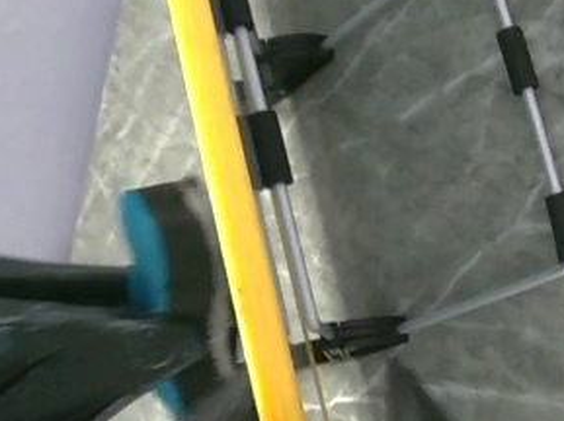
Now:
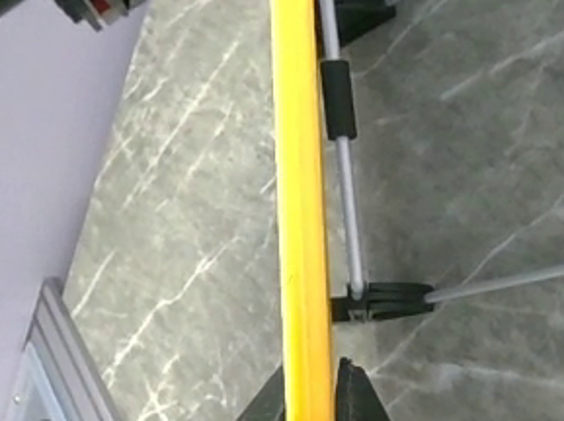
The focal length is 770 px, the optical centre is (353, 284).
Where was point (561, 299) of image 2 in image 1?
[531, 313]
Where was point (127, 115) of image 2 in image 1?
[103, 154]
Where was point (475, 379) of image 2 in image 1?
[455, 398]
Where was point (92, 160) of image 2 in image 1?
[73, 200]
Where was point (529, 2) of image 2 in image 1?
[476, 18]
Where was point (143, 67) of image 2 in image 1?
[113, 105]
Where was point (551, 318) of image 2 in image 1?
[523, 333]
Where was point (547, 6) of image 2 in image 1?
[493, 21]
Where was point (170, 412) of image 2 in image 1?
out of view
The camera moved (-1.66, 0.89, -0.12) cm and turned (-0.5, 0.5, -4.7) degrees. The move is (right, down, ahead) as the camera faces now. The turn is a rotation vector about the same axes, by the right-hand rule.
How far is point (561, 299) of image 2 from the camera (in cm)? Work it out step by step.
Match in image 1: (531, 313)
Lens distortion: small
Without the rotation = (531, 313) rotated by (0.5, -0.5, 4.7) degrees = (521, 320)
Parallax in x = 521 - 561 = -40 px
Pixels from centre = 521 - 353 = 168 px
Depth = (focal length * move right - pixels from centre * move ahead) / parallax = (770 * (-1.66) - 168 * (-0.12)) / (-40) = (-1278.2 - (-20.16)) / (-40) = -1258.04 / (-40) = 31.5 cm
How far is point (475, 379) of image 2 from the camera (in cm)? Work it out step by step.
Match in image 1: (455, 398)
Lens distortion: small
Without the rotation = (455, 398) rotated by (0.5, -0.5, 4.7) degrees = (439, 399)
Parallax in x = 439 - 475 = -36 px
Pixels from centre = 439 - 353 = 86 px
Depth = (focal length * move right - pixels from centre * move ahead) / parallax = (770 * (-1.66) - 86 * (-0.12)) / (-36) = (-1278.2 - (-10.32)) / (-36) = -1267.88 / (-36) = 35.2 cm
